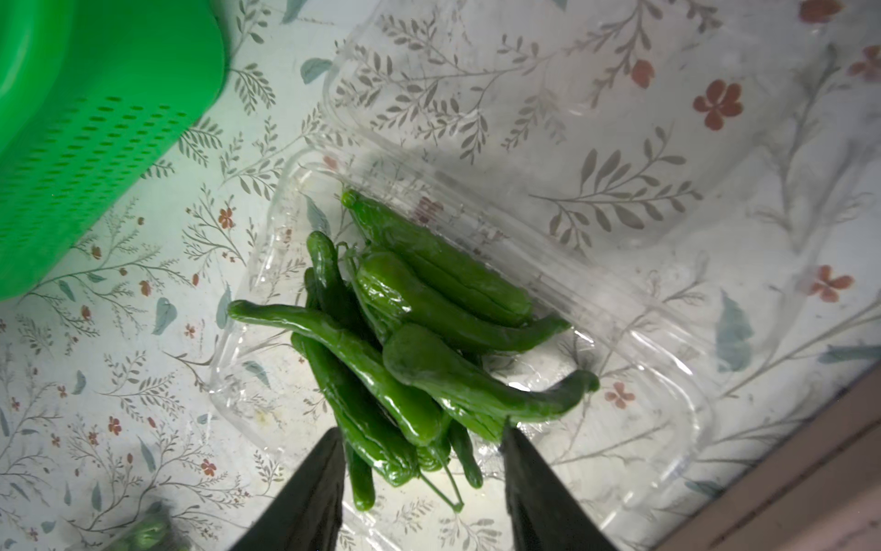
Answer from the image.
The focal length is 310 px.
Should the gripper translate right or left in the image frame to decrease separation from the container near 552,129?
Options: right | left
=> right
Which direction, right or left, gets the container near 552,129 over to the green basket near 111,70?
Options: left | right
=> left
